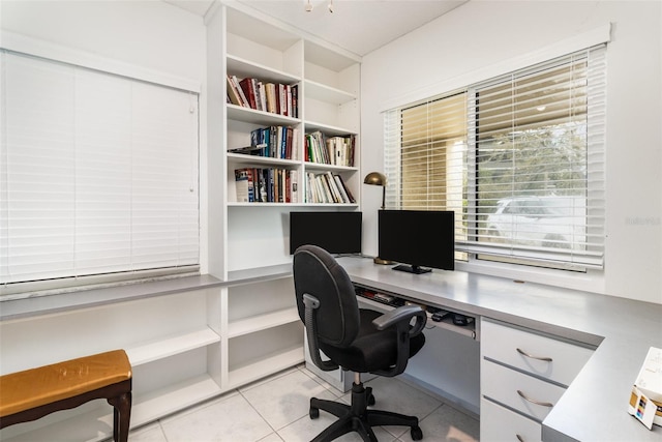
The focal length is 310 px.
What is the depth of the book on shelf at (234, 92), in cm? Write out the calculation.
Edges: (228, 75), (239, 106)
Real size ≈ 22.4 cm
Size in the image = √((239 − 228)² + (106 − 75)²) = 33 px
Depth = focal length × real size / size in the image = 310 × 22.4 / 33 = 210.4 cm
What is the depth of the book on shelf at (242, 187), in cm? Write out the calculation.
Edges: (242, 168), (242, 202)
Real size ≈ 24.4 cm
Size in the image = 202 − 168 = 34 px
Depth = focal length × real size / size in the image = 310 × 24.4 / 34 = 222.5 cm
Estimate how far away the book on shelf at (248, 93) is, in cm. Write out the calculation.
Edges: (246, 77), (251, 108)
Real size ≈ 22.3 cm
Size in the image = √((251 − 246)² + (108 − 77)²) = 31 px
Depth = focal length × real size / size in the image = 310 × 22.3 / 31 = 223.0 cm
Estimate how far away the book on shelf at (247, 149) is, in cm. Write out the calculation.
Edges: (227, 152), (266, 145)
Real size ≈ 28.1 cm
Size in the image = √((266 − 227)² + (152 − 145)²) = 40 px
Depth = focal length × real size / size in the image = 310 × 28.1 / 40 = 217.8 cm
